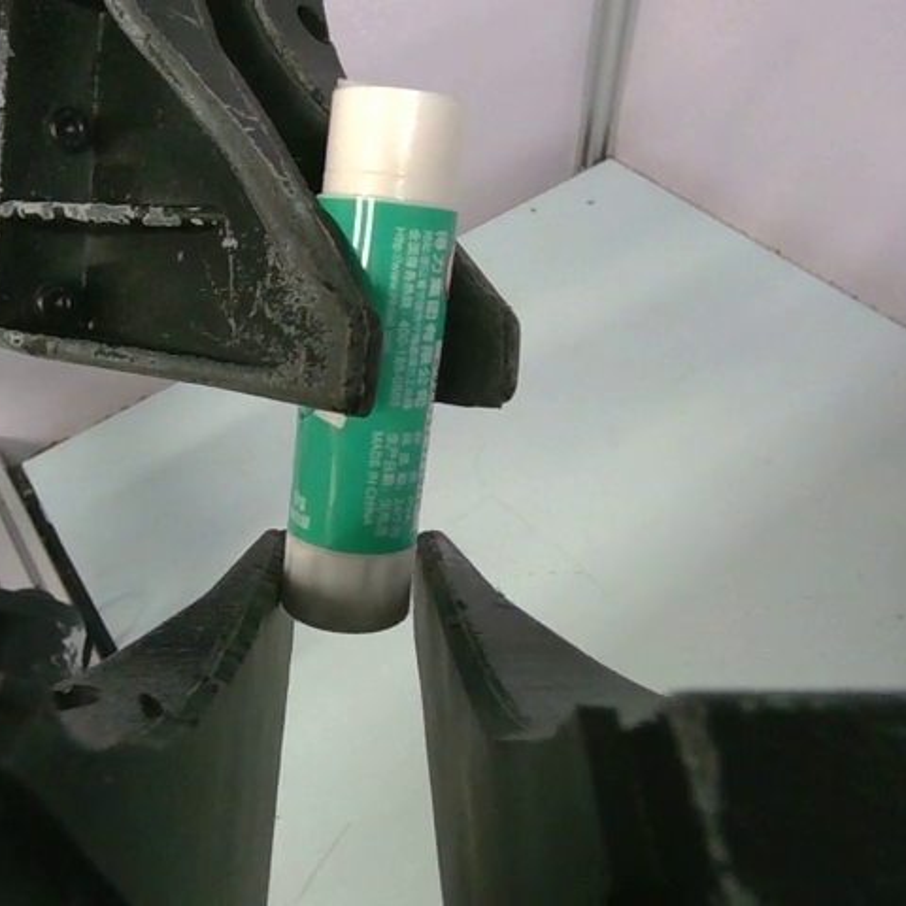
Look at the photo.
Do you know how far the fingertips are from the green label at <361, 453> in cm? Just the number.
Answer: 4.6
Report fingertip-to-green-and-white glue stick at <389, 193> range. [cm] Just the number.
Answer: 7.0
